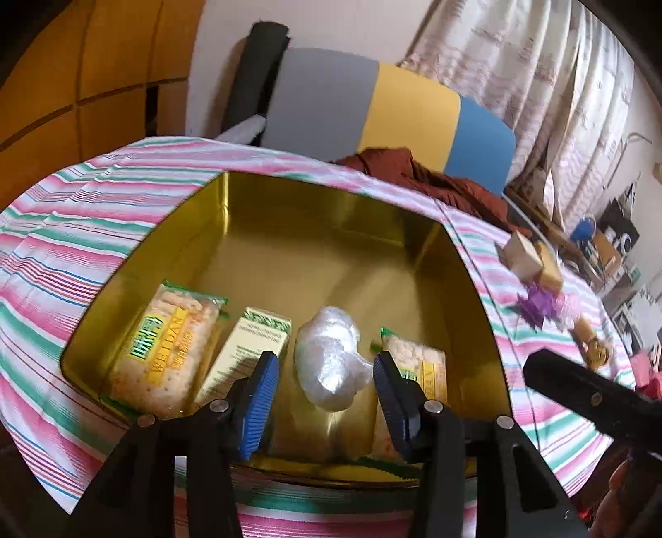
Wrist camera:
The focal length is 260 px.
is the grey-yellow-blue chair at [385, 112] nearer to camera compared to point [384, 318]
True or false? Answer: False
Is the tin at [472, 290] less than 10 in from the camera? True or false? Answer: True
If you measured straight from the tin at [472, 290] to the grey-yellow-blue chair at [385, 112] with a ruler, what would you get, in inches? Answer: approx 35.5 in
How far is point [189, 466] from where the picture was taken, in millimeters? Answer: The depth is 47 mm.
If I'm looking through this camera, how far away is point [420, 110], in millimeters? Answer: About 774 mm.
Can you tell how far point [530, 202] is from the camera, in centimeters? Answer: 105.6 cm from the camera.
